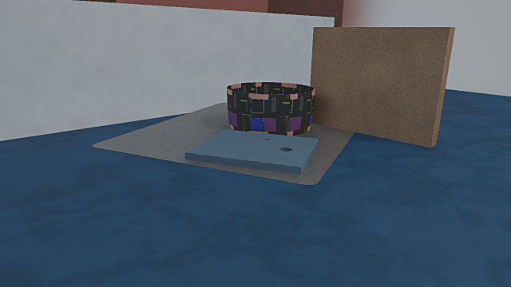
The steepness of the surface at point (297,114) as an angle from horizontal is 87°.
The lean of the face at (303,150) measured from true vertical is 90°.
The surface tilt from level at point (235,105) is 88°.
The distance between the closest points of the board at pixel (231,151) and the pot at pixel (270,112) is 1 centimeter.
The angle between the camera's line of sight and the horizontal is 17°.
